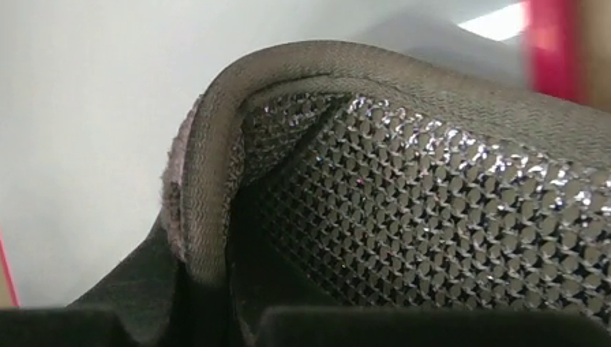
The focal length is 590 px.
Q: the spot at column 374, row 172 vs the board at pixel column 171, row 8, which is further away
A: Probably the board at pixel column 171, row 8.
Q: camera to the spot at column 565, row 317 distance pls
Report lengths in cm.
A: That's 3.7 centimeters.
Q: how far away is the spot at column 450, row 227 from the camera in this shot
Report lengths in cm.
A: Estimated at 10.9 centimeters.
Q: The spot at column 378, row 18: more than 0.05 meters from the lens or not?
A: Yes
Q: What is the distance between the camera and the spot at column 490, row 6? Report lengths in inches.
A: It's 3.8 inches away.
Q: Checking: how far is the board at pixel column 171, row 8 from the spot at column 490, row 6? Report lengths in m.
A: roughly 0.085 meters
